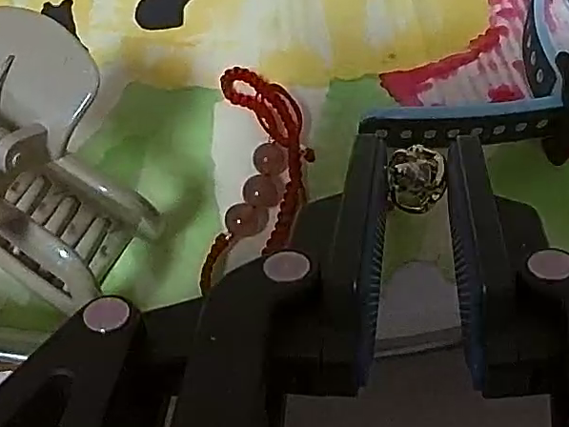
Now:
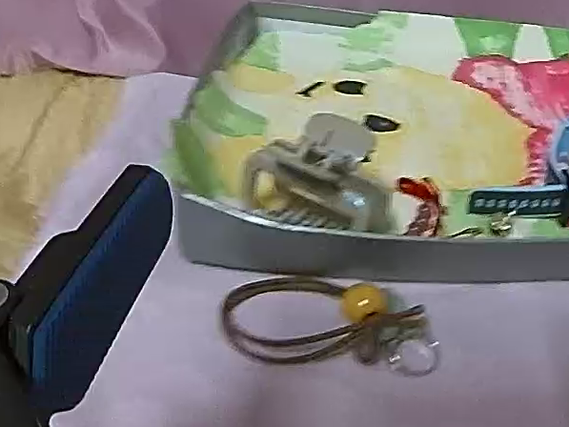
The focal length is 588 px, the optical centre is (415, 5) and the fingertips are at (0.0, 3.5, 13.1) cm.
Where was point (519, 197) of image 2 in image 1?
[468, 122]
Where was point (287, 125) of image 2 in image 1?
out of view
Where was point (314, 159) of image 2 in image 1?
out of view
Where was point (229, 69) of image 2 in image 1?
out of view
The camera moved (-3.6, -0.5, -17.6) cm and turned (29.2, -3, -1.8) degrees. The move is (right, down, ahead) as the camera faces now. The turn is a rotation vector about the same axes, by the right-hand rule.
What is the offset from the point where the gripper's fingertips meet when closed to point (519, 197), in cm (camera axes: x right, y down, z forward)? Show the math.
Match in image 1: (468, 122)
Lens distortion: small
Without the rotation = (468, 122) rotated by (-29.2, 3, 1.8) degrees = (509, 512)
Shift in y = 512 - 197 = 315 px
Pixels from centre = 512 - 5 = 507 px
Depth = (focal length · move down - pixels from centre · move ahead) / shift = (588 · (-0.5) - 507 · (-17.6)) / 315 = (-294 - (-8923.2)) / 315 = 8629.2 / 315 = 27.4 cm
Right of the camera ≈ 5.1 cm
Down from the camera ≈ 9.4 cm
Offset = (right, down, depth) - fingertips = (5.1, 9.4, 27.4) - (0.0, 3.5, 13.1) = (5.1, 5.9, 14.3) cm
Would the fingertips close on that exact spot? no
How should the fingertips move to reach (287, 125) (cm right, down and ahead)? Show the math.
Match in image 1: out of view, so can't triangulate
Estimated depth ≈ 33.4 cm
Right of the camera ≈ -7.5 cm
Down from the camera ≈ 7.0 cm
Offset = (right, down, depth) - fingertips = (-7.5, 7.0, 33.4) - (0.0, 3.5, 13.1) = (-7.5, 3.5, 20.3) cm
Would the fingertips close on that exact spot? no
